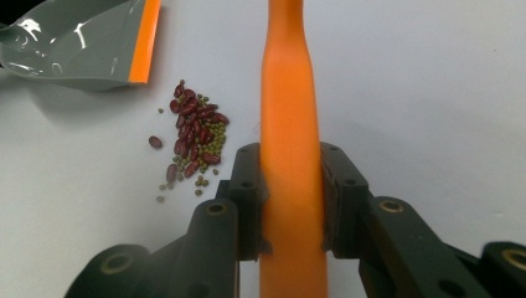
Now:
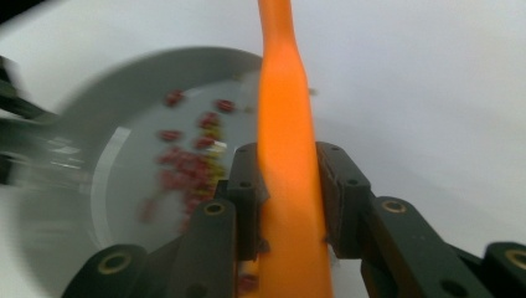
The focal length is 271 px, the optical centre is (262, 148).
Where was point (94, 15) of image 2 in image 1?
hidden
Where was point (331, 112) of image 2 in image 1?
[198, 80]
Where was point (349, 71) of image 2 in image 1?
[218, 53]
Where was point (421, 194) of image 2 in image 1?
[233, 126]
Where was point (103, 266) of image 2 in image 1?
on the gripper
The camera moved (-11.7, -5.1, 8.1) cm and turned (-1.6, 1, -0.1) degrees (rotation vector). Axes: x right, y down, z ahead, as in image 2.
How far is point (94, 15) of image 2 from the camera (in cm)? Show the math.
Same point in image 1: hidden, so can't triangulate
Estimated depth ~ 31.3 cm
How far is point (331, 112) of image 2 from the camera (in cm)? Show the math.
Same point in image 1: (198, 80)
Lens distortion: small
Without the rotation = (198, 80) rotated by (1.6, -1, 0.1) degrees = (193, 71)
Shift in x = 193 - 331 = -138 px
Pixels from centre = 193 - 262 = -69 px
Depth = (focal length * move right - pixels from centre * move ahead) / shift = (271 * (-11.7) - (-69) * 8.1) / (-138) = (-3170.7 - (-558.9)) / (-138) = -2611.8 / (-138) = 18.9 cm
